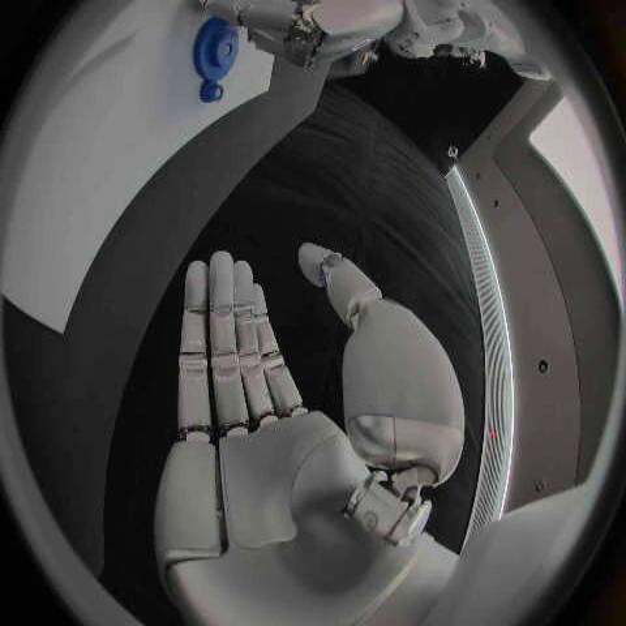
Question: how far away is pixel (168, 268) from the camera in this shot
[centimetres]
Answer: approximately 20.3 cm

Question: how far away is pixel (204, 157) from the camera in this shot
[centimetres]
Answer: approximately 17.1 cm

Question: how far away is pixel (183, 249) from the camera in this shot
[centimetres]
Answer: approximately 22.2 cm

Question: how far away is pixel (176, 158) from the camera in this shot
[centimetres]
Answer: approximately 12.9 cm

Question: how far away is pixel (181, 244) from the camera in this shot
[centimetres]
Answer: approximately 21.4 cm

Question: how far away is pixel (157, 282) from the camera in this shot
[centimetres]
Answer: approximately 18.6 cm

